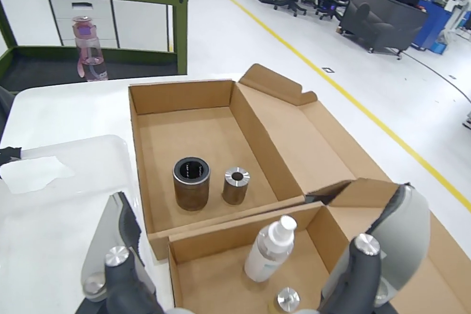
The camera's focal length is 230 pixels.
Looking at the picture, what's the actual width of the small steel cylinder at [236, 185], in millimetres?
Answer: 37
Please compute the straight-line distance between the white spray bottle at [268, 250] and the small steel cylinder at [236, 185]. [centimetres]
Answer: 12.6
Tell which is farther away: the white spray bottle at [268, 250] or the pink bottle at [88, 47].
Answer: pink bottle
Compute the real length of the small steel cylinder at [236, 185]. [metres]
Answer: 0.061
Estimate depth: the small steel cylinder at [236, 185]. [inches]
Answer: 13.4
